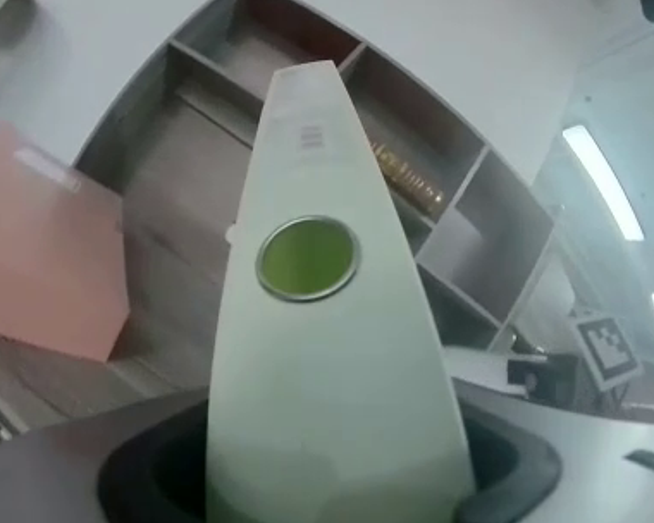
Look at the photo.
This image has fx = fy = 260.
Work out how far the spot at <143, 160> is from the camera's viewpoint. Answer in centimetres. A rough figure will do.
~49 centimetres.
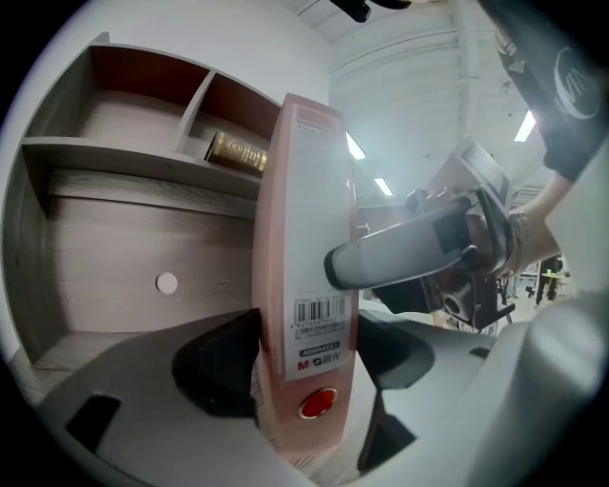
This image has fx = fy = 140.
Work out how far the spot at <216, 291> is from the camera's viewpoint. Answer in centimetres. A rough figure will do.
~32 centimetres.
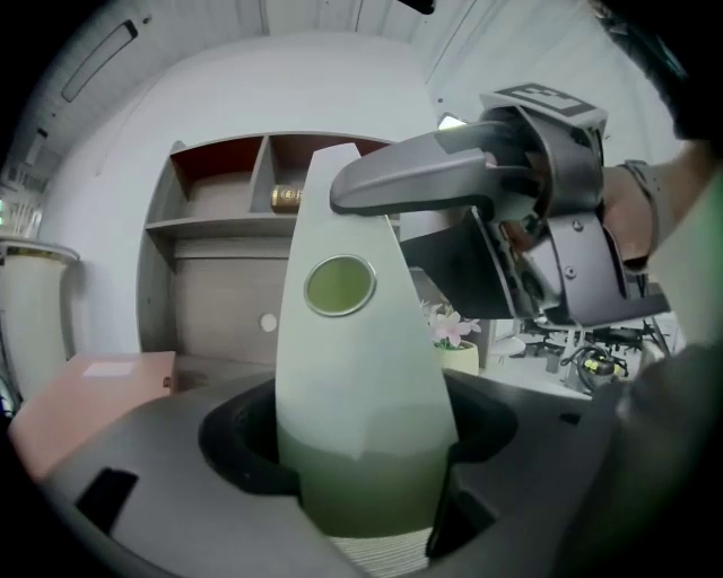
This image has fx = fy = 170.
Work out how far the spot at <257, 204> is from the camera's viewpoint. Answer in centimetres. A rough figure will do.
~30 centimetres.
